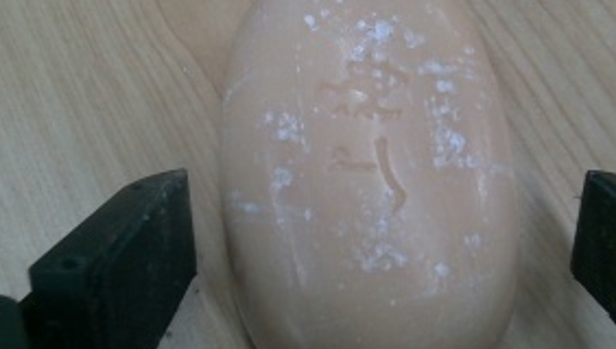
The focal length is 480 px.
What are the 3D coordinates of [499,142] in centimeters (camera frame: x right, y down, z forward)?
(3.6, -0.6, 8.6)

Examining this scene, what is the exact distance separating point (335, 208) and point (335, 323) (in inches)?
0.76

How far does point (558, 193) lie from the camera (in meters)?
0.105

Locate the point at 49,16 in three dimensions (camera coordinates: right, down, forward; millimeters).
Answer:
(-69, -43, 133)

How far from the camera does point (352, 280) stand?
79 mm

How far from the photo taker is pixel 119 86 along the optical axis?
124mm

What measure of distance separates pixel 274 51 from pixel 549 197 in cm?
7.0

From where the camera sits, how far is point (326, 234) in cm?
8.1

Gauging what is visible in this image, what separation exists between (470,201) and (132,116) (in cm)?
8.5

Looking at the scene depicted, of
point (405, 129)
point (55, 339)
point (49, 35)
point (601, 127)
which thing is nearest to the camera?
point (55, 339)

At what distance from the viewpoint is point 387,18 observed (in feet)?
0.303

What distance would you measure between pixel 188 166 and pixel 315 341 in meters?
0.055

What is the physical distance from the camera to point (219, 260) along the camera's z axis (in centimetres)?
10.9

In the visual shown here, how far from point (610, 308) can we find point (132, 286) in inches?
3.05

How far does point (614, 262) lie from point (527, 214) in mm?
30

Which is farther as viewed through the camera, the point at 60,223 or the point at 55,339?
the point at 60,223

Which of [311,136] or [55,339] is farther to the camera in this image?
[311,136]

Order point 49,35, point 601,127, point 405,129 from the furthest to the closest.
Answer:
1. point 49,35
2. point 601,127
3. point 405,129

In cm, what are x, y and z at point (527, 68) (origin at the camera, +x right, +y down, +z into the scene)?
(5.5, -2.7, 11.4)

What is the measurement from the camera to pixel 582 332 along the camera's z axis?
9.6cm

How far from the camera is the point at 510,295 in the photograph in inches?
3.27

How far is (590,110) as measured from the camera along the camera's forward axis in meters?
0.109

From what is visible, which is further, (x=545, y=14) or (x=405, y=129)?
(x=545, y=14)
